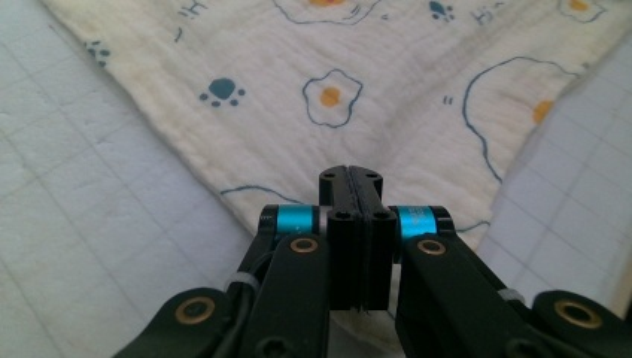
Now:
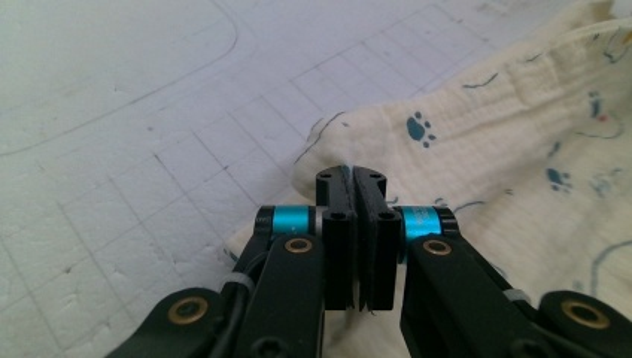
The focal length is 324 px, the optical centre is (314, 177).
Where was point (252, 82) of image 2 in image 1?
out of view
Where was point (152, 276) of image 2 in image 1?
[36, 115]
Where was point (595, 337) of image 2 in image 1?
on the gripper
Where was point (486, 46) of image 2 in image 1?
out of view
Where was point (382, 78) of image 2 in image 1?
out of view
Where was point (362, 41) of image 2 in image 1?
out of view
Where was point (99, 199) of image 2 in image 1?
out of view
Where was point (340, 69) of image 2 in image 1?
out of view
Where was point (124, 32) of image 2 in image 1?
out of view
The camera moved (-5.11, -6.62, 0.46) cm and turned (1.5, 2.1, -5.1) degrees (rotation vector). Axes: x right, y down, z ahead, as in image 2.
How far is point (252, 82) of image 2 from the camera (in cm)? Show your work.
Same point in image 1: out of view, so can't triangulate
Depth: about 17.0 cm
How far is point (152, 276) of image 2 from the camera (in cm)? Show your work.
Same point in image 1: (36, 115)
Lens distortion: small
Corrected for the turn = (36, 115) rotated by (-1.5, -2.1, 5.1) degrees = (23, 96)
Shift in y = 96 - 276 = -180 px
Pixels from centre = 96 - 177 = -81 px
Depth = (focal length * move down - pixels from centre * move ahead) / shift = (324 * (-6.62) - (-81) * 0.46) / (-180) = (-2144.88 - (-37.26)) / (-180) = -2107.62 / (-180) = 11.7 cm
